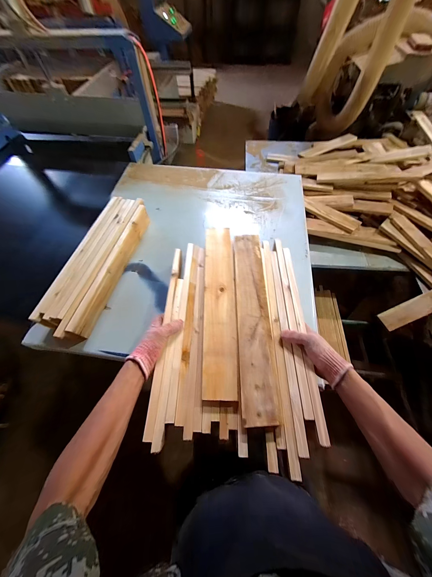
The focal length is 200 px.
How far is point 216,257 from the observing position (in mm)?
589

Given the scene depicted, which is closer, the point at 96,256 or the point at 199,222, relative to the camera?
the point at 96,256

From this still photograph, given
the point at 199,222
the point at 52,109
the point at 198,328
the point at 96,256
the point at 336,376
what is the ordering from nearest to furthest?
the point at 336,376 → the point at 198,328 → the point at 96,256 → the point at 199,222 → the point at 52,109

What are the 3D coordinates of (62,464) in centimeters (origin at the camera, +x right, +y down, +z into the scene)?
(-22.1, 25.2, 29.0)

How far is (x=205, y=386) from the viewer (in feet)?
1.402

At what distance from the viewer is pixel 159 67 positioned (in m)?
1.736

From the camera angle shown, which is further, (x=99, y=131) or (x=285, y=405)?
(x=99, y=131)

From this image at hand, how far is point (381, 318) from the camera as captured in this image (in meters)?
0.888

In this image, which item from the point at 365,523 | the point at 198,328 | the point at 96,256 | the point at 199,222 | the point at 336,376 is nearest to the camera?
the point at 336,376

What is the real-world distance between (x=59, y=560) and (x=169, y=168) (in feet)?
3.882

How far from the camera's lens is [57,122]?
1.260m

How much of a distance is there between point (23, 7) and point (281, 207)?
1304mm

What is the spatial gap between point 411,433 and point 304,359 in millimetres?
190

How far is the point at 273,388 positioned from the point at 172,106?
2.337 meters

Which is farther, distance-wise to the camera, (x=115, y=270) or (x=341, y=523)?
(x=341, y=523)

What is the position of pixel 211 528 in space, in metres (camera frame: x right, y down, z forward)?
(-0.007, 0.342, 0.289)

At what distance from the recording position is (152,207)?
851 millimetres

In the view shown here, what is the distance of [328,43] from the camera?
1.355 m

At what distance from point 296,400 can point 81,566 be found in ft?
1.210

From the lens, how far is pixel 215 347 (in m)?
0.467

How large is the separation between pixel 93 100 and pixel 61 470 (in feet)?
5.921

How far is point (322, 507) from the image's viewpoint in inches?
39.56

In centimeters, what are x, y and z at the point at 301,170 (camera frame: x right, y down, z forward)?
(51.4, -70.6, 121.0)
